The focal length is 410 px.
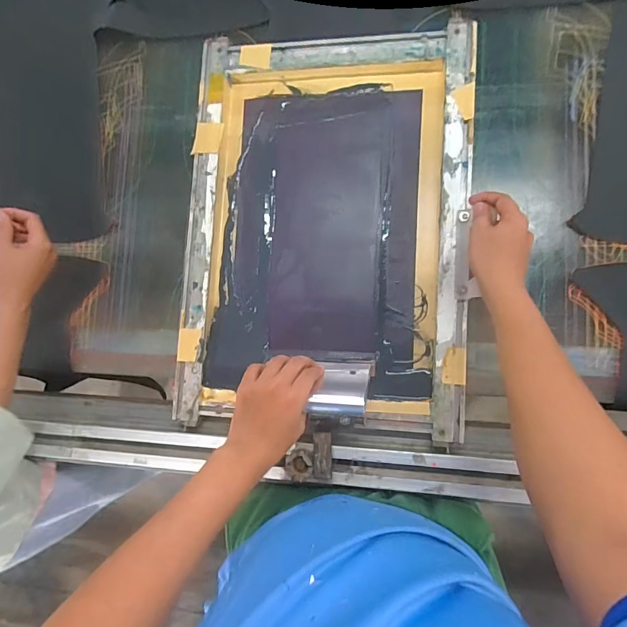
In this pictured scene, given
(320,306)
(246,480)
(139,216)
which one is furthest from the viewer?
(139,216)

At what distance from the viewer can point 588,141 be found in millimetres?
539

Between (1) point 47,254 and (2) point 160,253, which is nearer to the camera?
(1) point 47,254

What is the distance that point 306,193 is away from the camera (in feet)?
1.979

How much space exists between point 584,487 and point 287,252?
44.5 centimetres

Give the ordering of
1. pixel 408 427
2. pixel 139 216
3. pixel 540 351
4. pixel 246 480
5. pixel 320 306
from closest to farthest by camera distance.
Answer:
pixel 540 351 → pixel 246 480 → pixel 408 427 → pixel 320 306 → pixel 139 216

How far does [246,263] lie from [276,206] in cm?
9.4

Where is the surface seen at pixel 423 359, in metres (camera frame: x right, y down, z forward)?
(0.150, 0.063, 0.553)

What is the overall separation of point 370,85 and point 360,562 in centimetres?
59.4

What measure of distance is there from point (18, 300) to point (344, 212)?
448mm

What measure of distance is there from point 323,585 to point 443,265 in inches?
15.48

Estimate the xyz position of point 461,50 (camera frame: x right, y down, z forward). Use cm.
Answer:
(19.8, -35.2, 55.0)

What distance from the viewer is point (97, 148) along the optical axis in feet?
2.192

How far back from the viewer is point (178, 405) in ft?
1.911

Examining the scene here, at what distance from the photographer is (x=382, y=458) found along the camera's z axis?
0.530 meters

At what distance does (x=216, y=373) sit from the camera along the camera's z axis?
1.956 ft

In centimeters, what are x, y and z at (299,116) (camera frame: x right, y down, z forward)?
(-2.1, -29.3, 61.1)

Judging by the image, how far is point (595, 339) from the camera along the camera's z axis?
0.519 metres

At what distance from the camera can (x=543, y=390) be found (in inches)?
13.48

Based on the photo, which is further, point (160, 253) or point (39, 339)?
point (39, 339)

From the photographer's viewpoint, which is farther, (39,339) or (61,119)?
(39,339)

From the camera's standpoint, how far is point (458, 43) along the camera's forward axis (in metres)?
0.552

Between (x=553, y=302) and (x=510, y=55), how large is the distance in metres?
0.344
